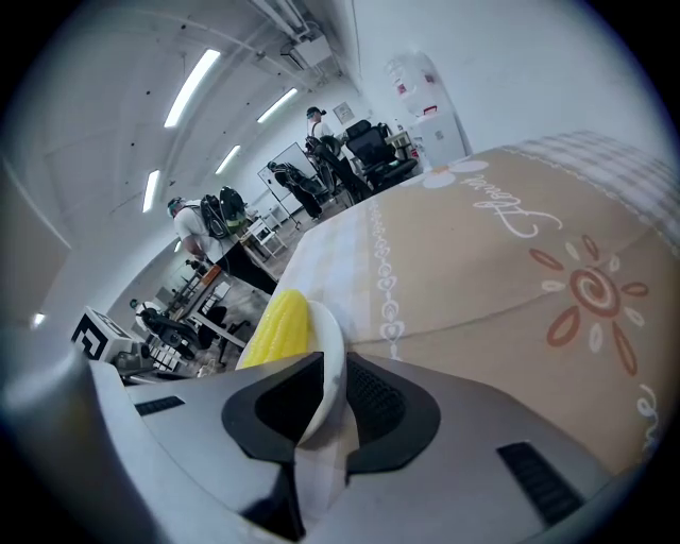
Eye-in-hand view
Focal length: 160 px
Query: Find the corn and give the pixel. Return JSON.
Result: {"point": [276, 327]}
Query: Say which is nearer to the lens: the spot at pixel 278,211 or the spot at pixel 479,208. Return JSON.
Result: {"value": "spot at pixel 479,208"}
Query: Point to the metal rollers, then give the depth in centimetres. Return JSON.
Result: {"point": null, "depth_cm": null}
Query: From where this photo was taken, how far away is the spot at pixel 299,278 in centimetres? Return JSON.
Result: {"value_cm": 24.7}
